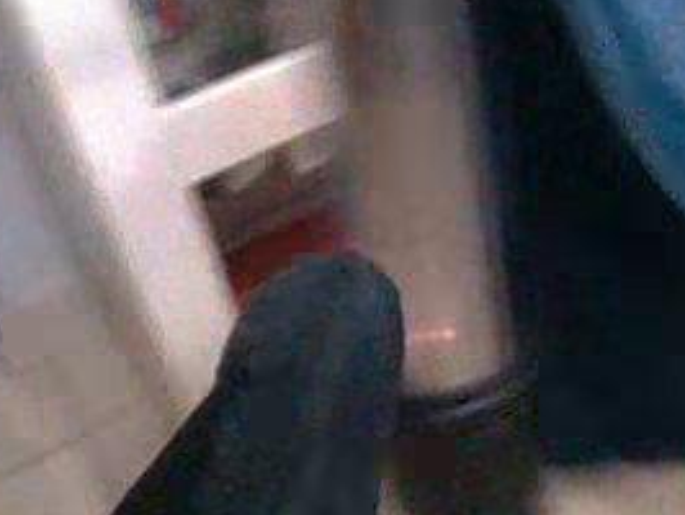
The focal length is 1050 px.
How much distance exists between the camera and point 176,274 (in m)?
0.751

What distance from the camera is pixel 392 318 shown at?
9.8cm

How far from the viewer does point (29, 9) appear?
2.008ft

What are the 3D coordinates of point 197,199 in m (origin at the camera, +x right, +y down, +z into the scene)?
(-0.099, -0.040, 0.738)

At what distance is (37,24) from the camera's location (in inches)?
24.34

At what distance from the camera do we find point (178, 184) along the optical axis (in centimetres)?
71.2

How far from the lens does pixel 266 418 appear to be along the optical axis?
0.243ft

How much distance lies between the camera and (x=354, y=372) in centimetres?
8.2

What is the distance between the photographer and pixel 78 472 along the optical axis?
1.057 m

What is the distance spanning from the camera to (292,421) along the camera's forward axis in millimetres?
73
